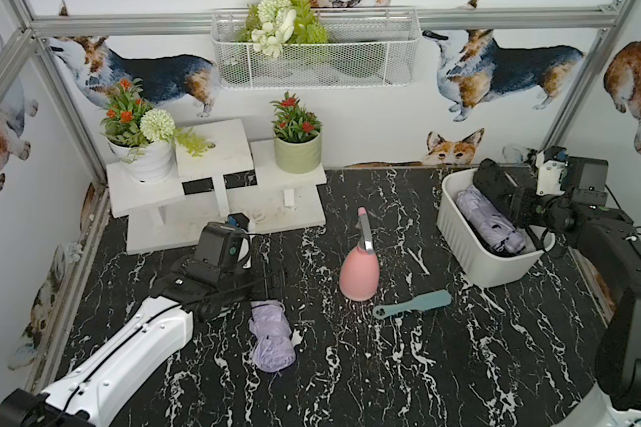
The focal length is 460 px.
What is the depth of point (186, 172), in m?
0.923
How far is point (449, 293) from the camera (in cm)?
99.6
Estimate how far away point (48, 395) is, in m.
0.443
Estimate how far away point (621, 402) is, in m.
0.506
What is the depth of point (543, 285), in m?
1.022
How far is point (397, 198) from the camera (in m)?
1.178
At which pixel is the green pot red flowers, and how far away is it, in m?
(297, 133), 0.927 m
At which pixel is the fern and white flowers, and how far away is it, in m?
(278, 20), 0.807 m
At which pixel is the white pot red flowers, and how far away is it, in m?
(143, 135), 0.897 m
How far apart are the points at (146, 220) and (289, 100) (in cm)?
46.5
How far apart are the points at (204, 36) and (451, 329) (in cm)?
78.3
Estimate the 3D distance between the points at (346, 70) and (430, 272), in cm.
48.1
